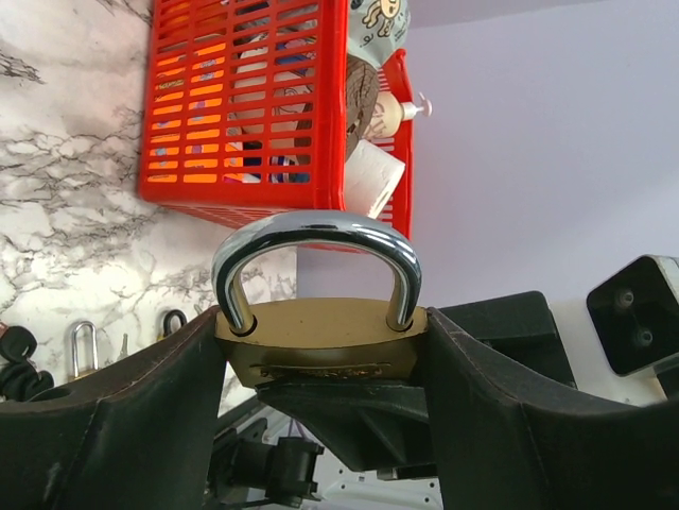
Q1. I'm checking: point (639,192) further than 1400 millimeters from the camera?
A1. no

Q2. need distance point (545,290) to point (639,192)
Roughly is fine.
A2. 232 millimeters

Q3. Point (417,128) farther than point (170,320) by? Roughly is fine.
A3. 365 millimeters

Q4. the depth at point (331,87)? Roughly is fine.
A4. 344 millimeters

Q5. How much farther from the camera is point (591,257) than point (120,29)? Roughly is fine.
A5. 327 millimeters

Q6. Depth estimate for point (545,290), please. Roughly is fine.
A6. 770 millimeters

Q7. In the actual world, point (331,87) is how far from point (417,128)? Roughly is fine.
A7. 543 millimeters

